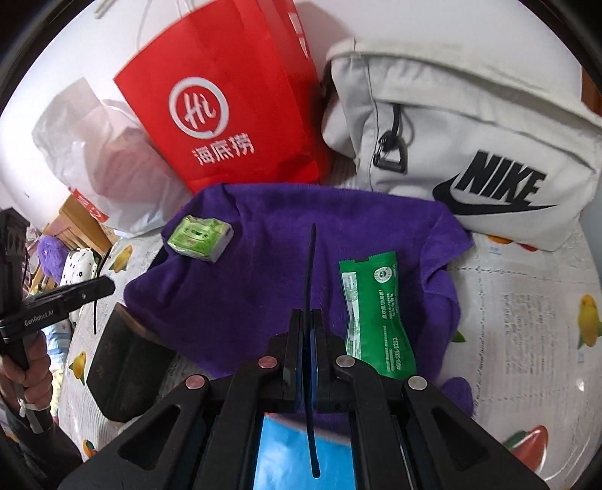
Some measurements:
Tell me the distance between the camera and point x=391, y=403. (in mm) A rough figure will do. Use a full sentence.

Point x=391, y=403 has a depth from the camera of 63 millimetres.

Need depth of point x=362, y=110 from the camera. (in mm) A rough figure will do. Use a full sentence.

The camera depth at point x=362, y=110 is 183 millimetres.

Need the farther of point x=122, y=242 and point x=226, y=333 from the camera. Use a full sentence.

Of point x=122, y=242 and point x=226, y=333, the one sitting further away is point x=122, y=242.

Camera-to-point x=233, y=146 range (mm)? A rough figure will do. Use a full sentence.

The camera is separated from point x=233, y=146 by 251 millimetres.

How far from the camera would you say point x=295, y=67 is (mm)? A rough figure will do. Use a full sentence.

Measured from the camera, point x=295, y=67 is 185 millimetres away.

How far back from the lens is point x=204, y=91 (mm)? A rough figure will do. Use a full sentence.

The estimated depth of point x=204, y=91 from the camera is 187 millimetres.

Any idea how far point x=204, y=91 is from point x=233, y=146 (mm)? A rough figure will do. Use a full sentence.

Measured in 3D, the distance from point x=204, y=91 to point x=233, y=146 is 82 millimetres.

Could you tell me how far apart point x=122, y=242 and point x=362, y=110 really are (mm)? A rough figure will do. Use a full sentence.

The distance from point x=122, y=242 to point x=362, y=110 is 516 millimetres.

